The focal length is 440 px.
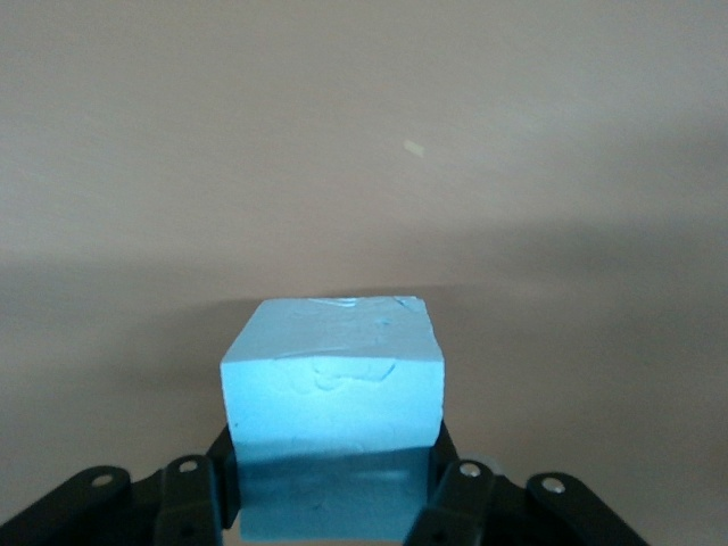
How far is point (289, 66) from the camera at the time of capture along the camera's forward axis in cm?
20.4

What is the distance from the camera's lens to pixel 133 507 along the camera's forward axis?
0.342 feet

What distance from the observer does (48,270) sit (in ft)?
0.654

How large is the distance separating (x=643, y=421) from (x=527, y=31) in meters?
0.225

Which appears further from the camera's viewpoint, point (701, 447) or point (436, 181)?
point (701, 447)

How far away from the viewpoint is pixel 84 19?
0.625ft

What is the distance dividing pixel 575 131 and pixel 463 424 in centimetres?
16.6

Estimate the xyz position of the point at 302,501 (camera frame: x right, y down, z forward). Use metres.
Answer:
(-0.020, 0.067, 0.131)

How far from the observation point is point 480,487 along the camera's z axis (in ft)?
0.354

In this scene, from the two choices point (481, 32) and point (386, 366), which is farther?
point (481, 32)

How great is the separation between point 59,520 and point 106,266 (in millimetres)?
137

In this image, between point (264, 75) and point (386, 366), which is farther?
point (264, 75)

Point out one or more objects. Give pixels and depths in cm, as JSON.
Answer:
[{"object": "light blue block", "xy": [331, 388], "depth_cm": 12.5}]

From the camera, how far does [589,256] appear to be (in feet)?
0.782

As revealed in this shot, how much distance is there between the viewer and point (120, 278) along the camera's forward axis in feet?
0.670

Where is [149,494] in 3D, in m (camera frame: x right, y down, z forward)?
(-0.054, 0.054, 0.109)

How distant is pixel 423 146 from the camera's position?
21.8cm

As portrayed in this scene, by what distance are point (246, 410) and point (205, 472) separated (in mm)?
19
